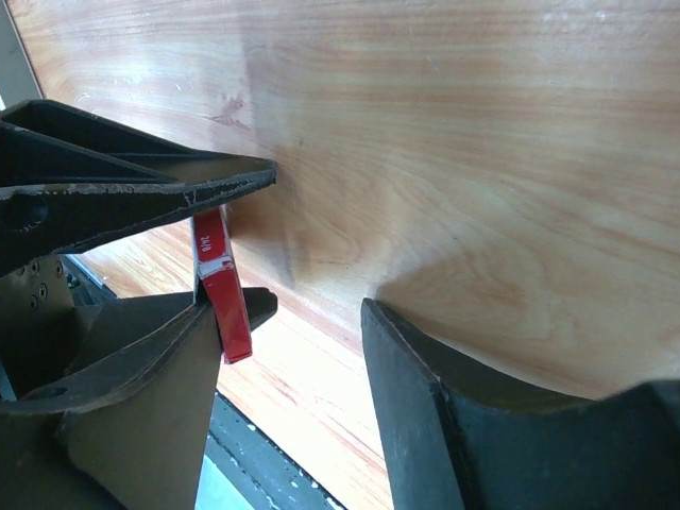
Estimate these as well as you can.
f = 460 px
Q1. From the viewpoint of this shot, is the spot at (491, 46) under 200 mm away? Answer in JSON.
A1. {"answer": true}

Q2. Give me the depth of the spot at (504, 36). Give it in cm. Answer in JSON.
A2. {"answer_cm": 8.9}

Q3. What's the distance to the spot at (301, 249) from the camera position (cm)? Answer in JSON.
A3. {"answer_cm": 16.7}

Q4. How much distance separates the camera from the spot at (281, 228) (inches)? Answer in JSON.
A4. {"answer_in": 6.7}

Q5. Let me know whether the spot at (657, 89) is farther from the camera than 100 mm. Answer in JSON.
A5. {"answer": false}

